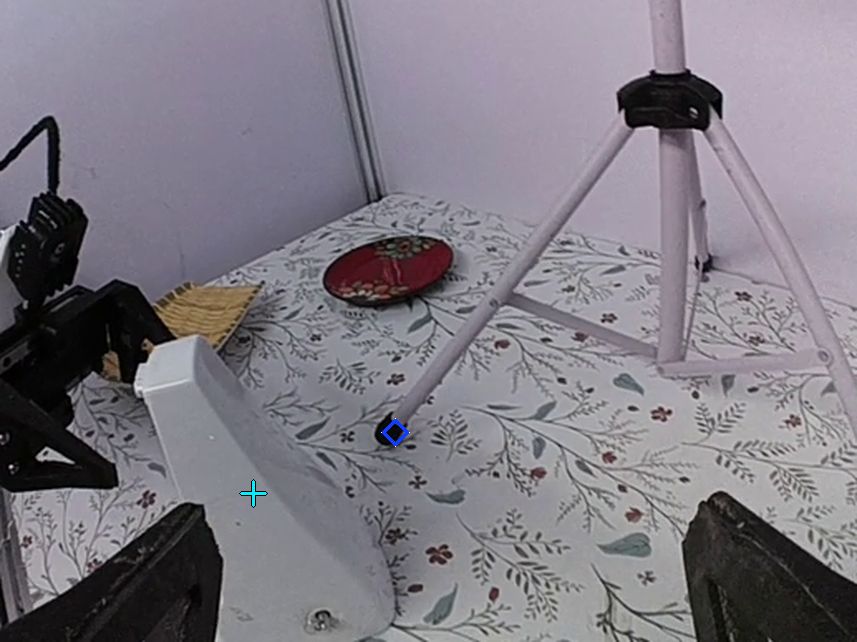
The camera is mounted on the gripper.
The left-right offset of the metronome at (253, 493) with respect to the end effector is 8.7cm left.
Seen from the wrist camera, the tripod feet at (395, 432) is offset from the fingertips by 3.9cm left.
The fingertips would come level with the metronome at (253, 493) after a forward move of 9.7cm.
